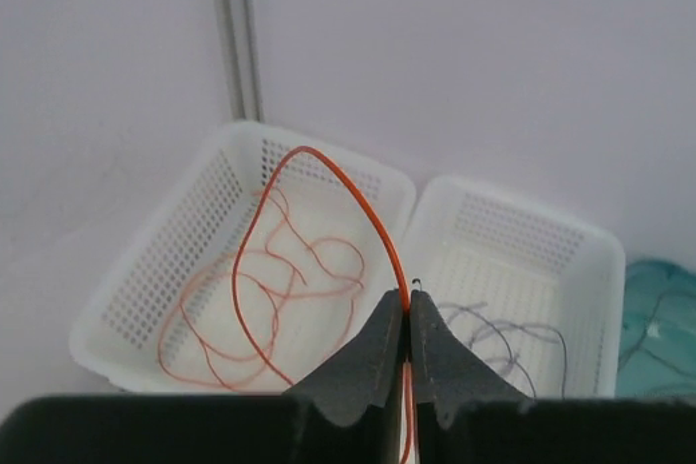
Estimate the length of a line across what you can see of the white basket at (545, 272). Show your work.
Actual size ≈ 26.5 cm
Edges: (402, 250), (618, 330)
Size in pixels = √((618 − 402)² + (330 − 250)²) = 230 px
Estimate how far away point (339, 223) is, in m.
0.73
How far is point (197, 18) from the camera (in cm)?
53.0
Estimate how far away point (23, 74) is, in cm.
35.9
